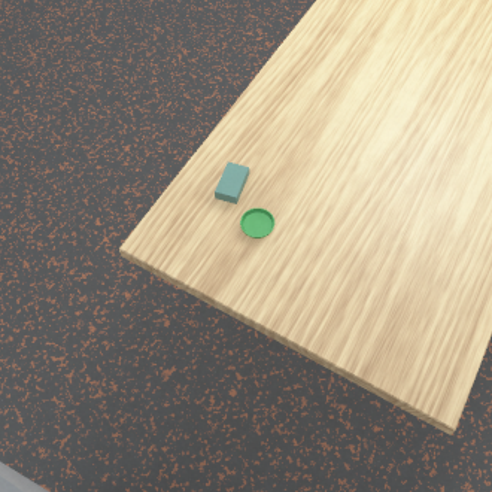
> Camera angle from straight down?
approx. 29 degrees
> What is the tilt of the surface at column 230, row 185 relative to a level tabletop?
approx. 1 degree
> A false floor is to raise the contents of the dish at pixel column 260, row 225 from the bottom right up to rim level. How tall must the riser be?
approx. 0.8 centimeters
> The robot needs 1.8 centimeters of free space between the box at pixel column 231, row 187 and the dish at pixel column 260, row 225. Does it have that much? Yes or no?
yes
